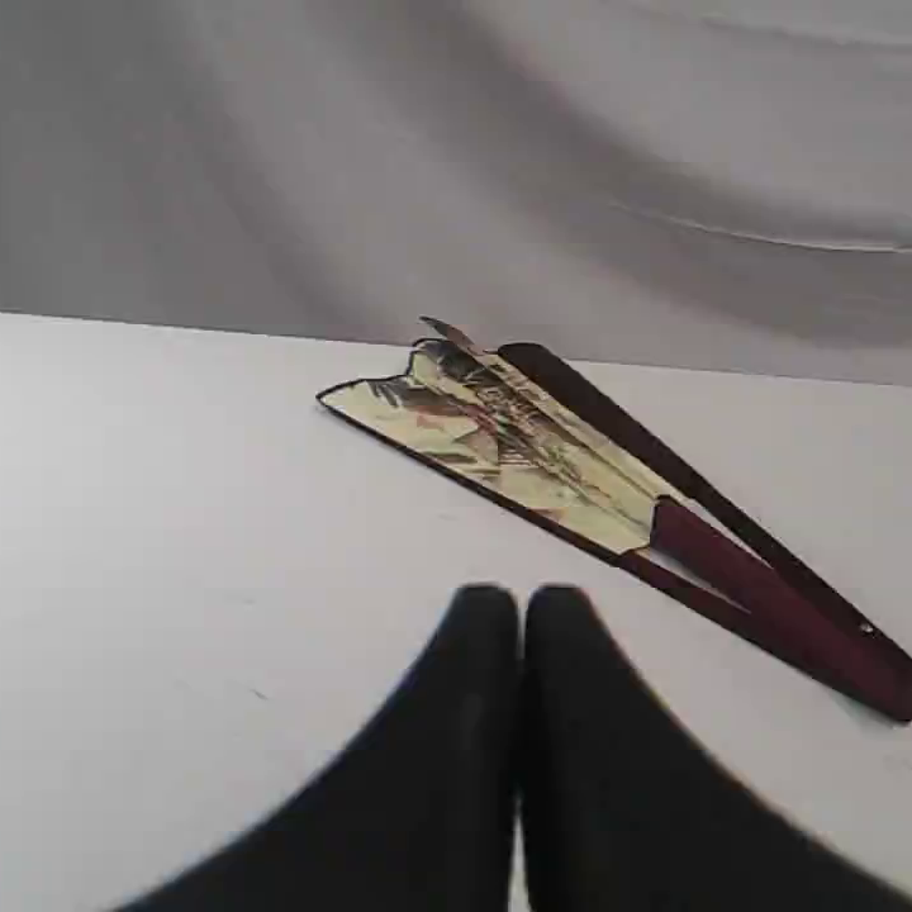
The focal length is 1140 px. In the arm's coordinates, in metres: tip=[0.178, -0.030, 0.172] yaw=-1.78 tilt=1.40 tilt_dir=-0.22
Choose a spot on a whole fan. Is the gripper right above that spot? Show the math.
Whole fan: at (611, 495)
Where the gripper would land: below the picture
Gap right in the picture ≈ 0.066 m
Gap up in the picture ≈ 0.348 m
Picture right, in the arm's axes = (cos(yaw), sin(yaw)) = (cos(-1.78), sin(-1.78)) = (-0.208, -0.978)
Picture up, in the arm's axes = (-sin(yaw), cos(yaw)) = (0.978, -0.208)
Move = gap right × picture right + gap up × picture up = 0.066 × (-0.208, -0.978) + 0.348 × (0.978, -0.208) = (0.327, -0.137) m
New position = tip + move = (0.178, -0.030) + (0.327, -0.137) = (0.505, -0.167) m
Distance to move = √(0.327² + (-0.137)²) = 0.355 m
Lined up (within 0.02 m)? 0.355 ≥ 0.02, so no
